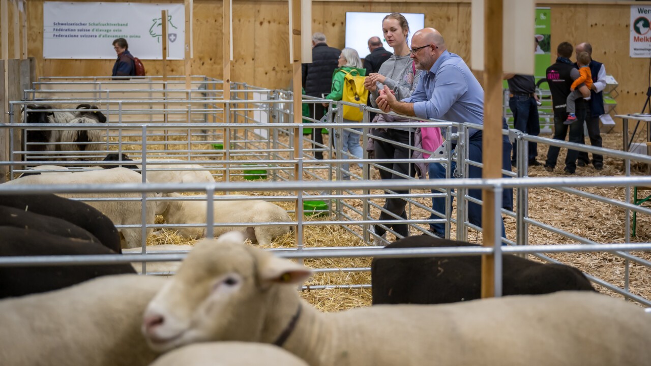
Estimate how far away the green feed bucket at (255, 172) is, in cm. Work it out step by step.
Edges: (243, 172), (267, 173)
Actual size ≈ 33.9 cm
Apparent size = √((267 - 243)² + (173 - 172)²) = 24 px
Focal length ≈ 690 px
Depth = focal length × actual size / apparent size = 690 × 33.9 / 24 = 974.6 cm
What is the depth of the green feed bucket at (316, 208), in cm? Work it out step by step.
Edges: (303, 208), (328, 207)
Actual size ≈ 27.7 cm
Apparent size = √((328 - 303)² + (208 - 207)²) = 25 px
Depth = focal length × actual size / apparent size = 690 × 27.7 / 25 = 764.5 cm
